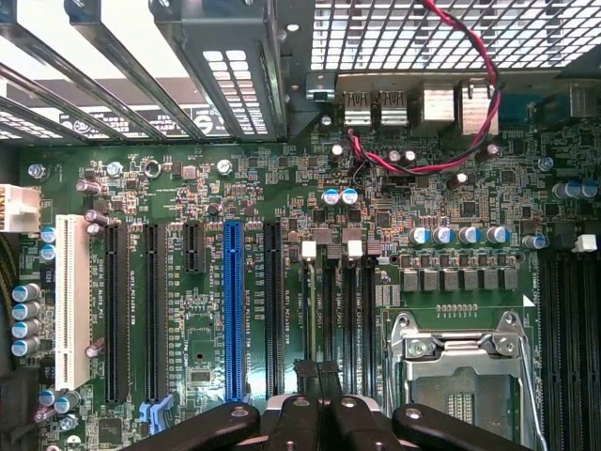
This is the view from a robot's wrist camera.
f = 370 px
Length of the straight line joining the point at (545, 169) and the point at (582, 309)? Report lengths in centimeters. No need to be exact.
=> 8
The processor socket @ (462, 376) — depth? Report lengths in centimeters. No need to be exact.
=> 19
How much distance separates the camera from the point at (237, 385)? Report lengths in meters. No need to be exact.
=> 0.19
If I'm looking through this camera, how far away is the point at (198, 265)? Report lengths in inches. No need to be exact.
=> 8
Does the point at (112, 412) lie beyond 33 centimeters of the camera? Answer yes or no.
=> No.
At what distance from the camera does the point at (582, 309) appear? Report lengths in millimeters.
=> 193
